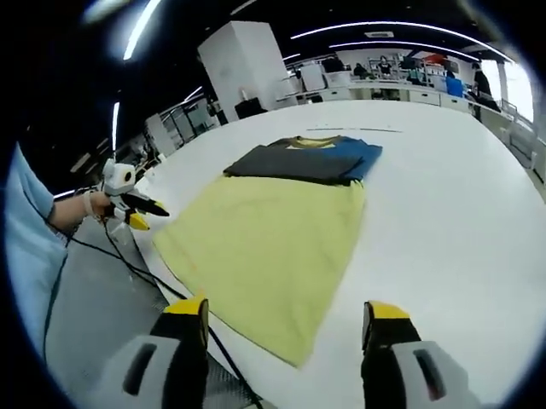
Estimate how far from the lens the point at [297, 258] is.

about 18.7 cm

In terms of distance from the camera, does the point at [182, 112] exceed the garment at pixel [307, 160]? True or false?

true

For my depth test, please say which of the point at [145, 246] and the t-shirt at pixel [264, 247] is the farther object.

the point at [145, 246]

does the point at [410, 295] exceed 6 cm in distance from the camera
True or false?

true

Tell me which of the point at [359, 354] and the point at [419, 211] is more distant from the lens.

the point at [419, 211]

Estimate how far from the lens the point at [256, 275] is.

about 18.7 cm

